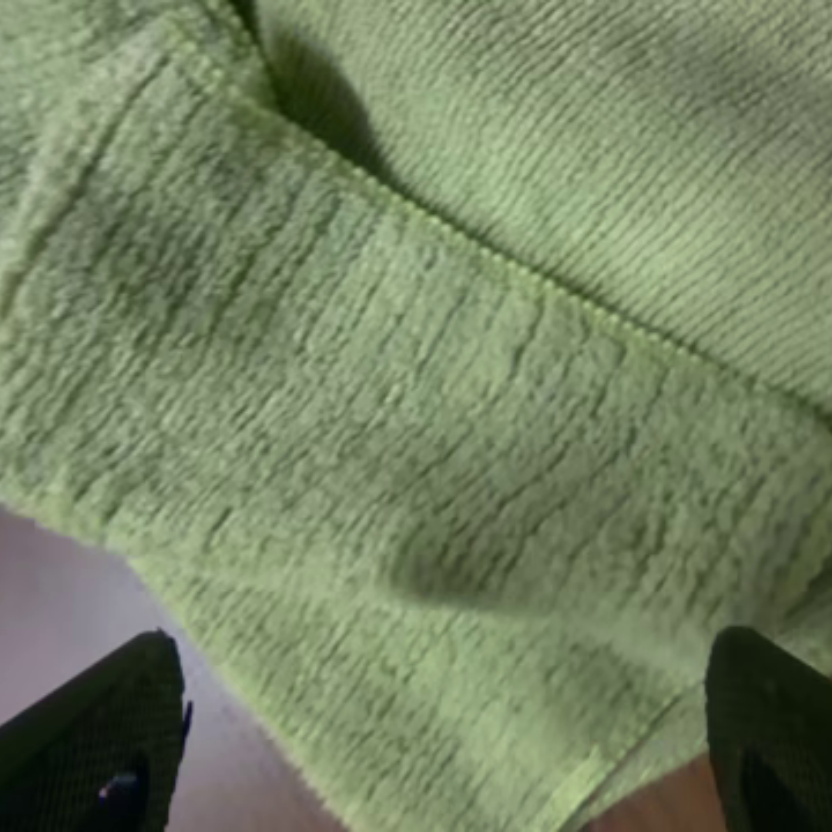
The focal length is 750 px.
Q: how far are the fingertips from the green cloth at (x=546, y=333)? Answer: Roughly 58 mm
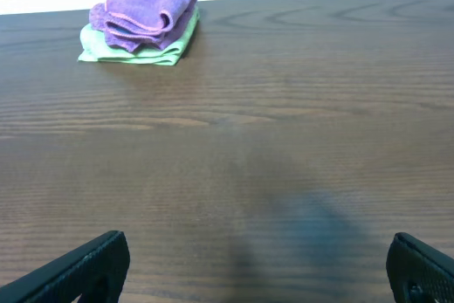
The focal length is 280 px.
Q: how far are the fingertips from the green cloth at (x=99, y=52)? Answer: Roughly 413 mm
